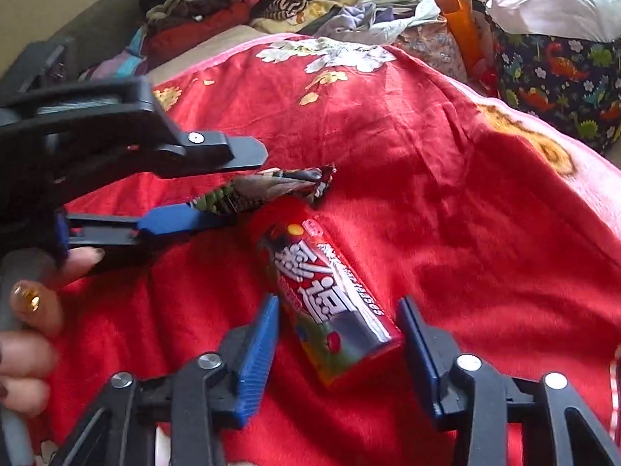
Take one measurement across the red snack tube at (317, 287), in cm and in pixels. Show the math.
Real span ~ 3.0 cm
Edges: (283, 306), (352, 269)
Span in pixels = sqrt((352 - 283)**2 + (306 - 269)**2) = 78 px
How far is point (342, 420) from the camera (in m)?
0.093
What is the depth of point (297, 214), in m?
0.140
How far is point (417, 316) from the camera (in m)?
0.099
